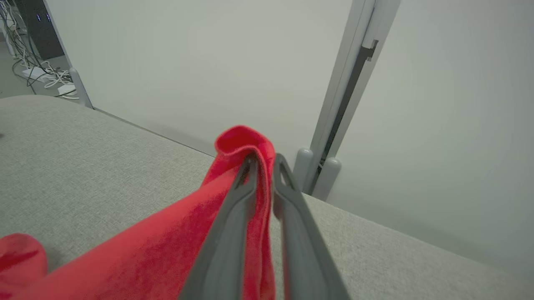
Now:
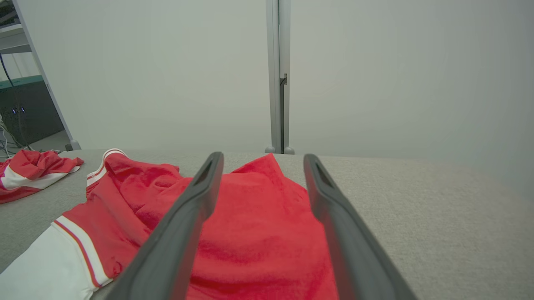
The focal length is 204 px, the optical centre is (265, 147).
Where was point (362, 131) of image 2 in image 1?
[470, 175]
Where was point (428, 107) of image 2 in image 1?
out of view
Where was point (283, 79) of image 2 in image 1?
[369, 49]
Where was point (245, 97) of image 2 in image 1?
[290, 65]
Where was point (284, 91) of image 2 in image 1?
[362, 69]
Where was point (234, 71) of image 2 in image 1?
[283, 15]
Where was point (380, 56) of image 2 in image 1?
out of view
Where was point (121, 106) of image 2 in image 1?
[120, 38]
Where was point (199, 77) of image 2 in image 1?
[224, 14]
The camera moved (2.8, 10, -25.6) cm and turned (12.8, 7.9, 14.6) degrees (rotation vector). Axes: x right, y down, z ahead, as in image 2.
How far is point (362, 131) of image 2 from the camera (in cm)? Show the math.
In image 1: (470, 175)
Lens distortion: too large to triangulate
Depth ≈ 66.3 cm
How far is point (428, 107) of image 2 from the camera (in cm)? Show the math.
In image 1: out of view, so can't triangulate
Depth ≈ 59.1 cm
